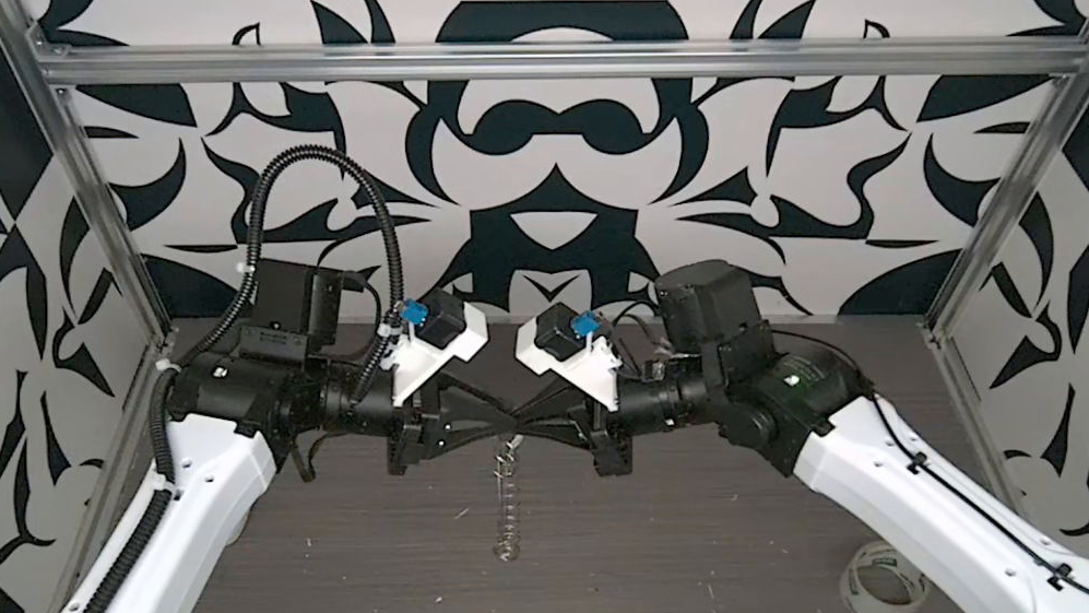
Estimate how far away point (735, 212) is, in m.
1.140
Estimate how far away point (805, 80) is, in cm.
99.9
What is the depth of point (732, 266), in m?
0.585
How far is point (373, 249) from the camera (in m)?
1.167
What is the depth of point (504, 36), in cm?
93.1
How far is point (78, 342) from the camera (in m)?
1.067
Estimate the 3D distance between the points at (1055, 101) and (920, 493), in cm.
75.1
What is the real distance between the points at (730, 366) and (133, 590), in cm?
40.8
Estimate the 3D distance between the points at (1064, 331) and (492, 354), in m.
0.798
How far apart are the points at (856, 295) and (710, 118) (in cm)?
39.2
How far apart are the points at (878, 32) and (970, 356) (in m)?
0.531
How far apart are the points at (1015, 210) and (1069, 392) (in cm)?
26.3
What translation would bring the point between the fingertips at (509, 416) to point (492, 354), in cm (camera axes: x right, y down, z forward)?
-1.2, -4.7, -8.5
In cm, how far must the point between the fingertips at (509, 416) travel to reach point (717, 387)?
18.2
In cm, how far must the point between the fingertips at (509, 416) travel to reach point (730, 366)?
19.3
